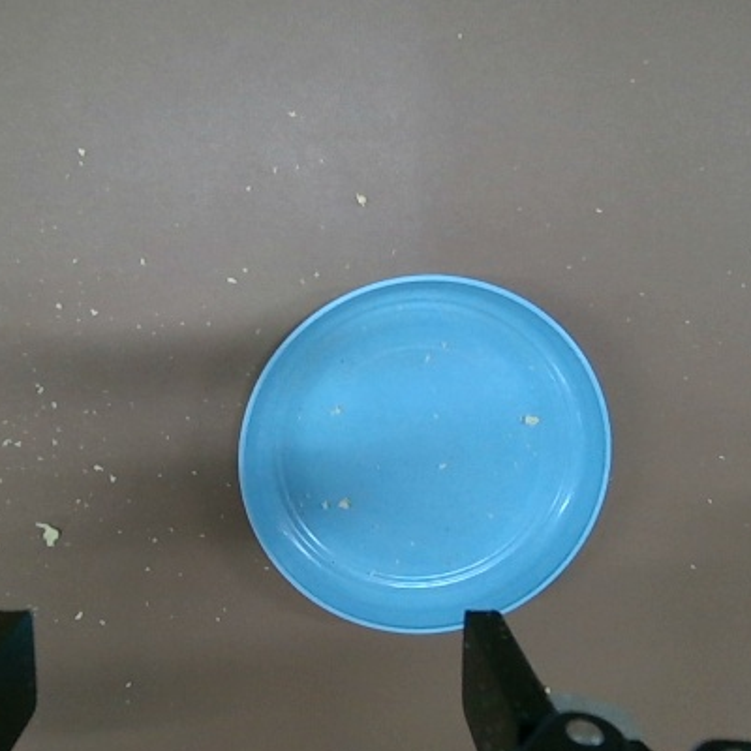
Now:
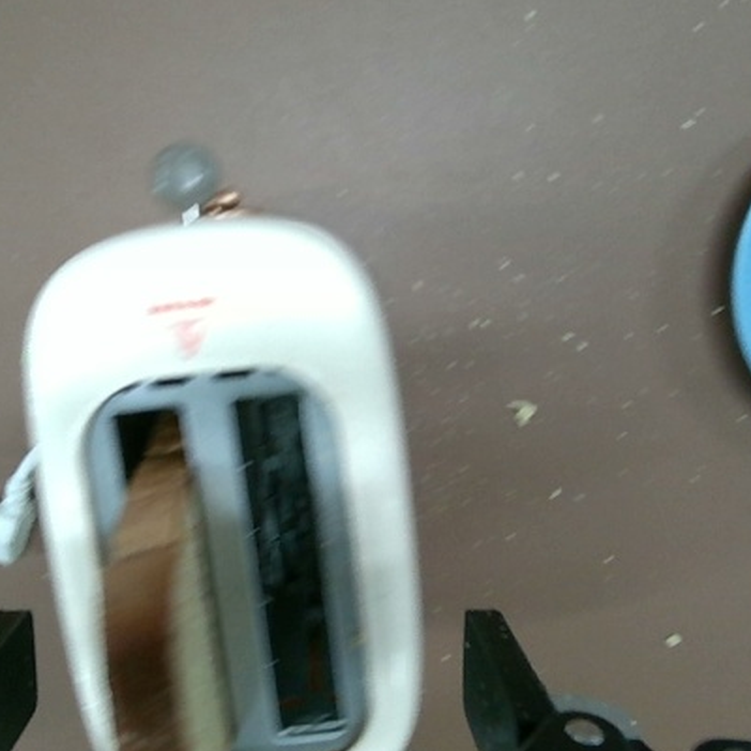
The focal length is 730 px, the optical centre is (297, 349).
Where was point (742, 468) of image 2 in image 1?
[264, 614]
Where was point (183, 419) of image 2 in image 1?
out of view
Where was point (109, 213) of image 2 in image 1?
out of view
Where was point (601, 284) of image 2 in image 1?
[136, 422]
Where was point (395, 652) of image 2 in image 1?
out of view
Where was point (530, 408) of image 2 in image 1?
[57, 530]
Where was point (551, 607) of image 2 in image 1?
[69, 722]
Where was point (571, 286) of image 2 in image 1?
[106, 420]
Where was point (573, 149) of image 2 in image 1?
[116, 288]
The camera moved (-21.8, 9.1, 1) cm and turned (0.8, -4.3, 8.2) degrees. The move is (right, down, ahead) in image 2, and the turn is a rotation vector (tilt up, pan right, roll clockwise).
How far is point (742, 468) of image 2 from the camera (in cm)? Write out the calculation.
Match in image 1: (264, 614)
Lens distortion: small
Without the rotation = (264, 614) rotated by (-0.8, 4.3, -8.2) degrees = (358, 624)
Parallax in x = 358 - 742 = -384 px
Pixels from centre = 358 - 297 = 61 px
Depth = (focal length × move right - pixels from centre × move ahead) / parallax = (730 × (-21.8) - 61 × 1) / (-384) = (-15914 - 61) / (-384) = -15975 / (-384) = 41.6 cm
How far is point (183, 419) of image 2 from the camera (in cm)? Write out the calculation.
Match in image 1: out of view, so can't triangulate
Depth ≈ 25.4 cm
